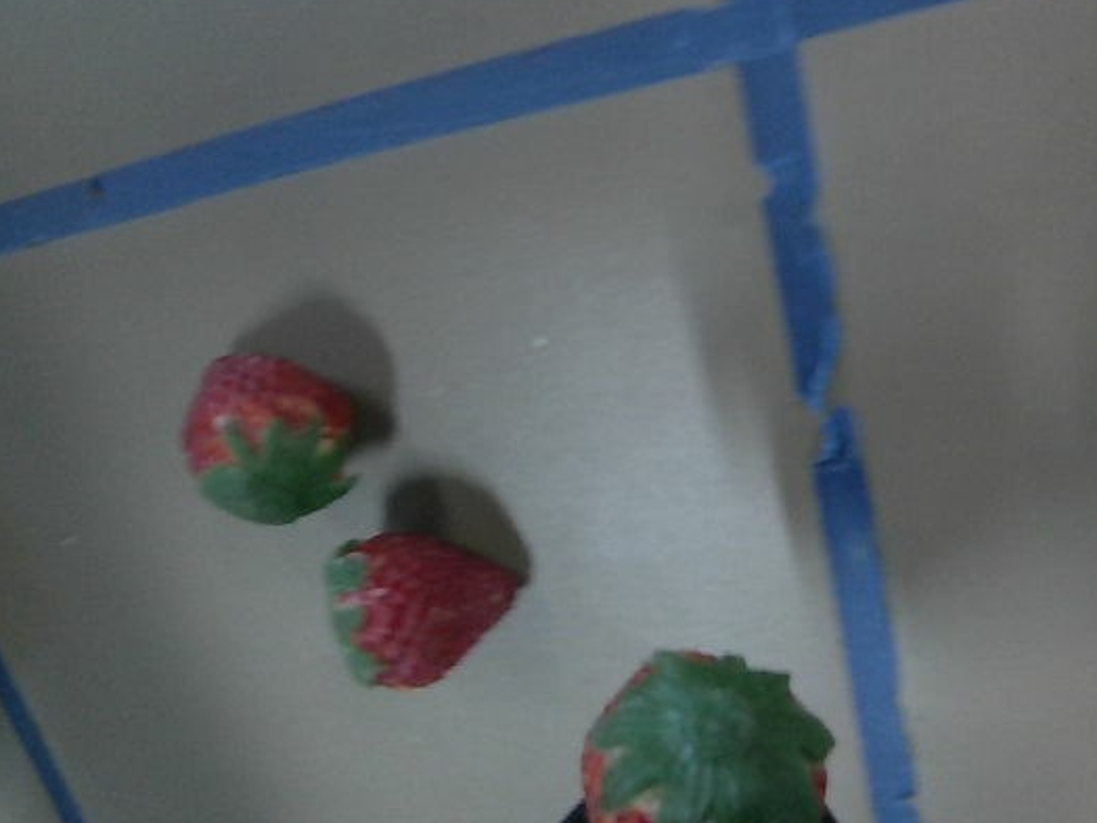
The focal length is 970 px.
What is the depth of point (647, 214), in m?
0.17
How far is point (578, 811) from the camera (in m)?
0.14
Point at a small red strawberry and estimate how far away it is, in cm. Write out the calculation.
Position in the image: (415, 599)
Opposite edges: (327, 580), (476, 642)
Size in the image = √((476 - 327)² + (642 - 580)²) = 161 px
Real size ≈ 3.1 cm
Distance from the camera = focal length · real size / size in the image = 970 · 3.1 / 161 = 18.7 cm
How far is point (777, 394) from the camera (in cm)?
17.3
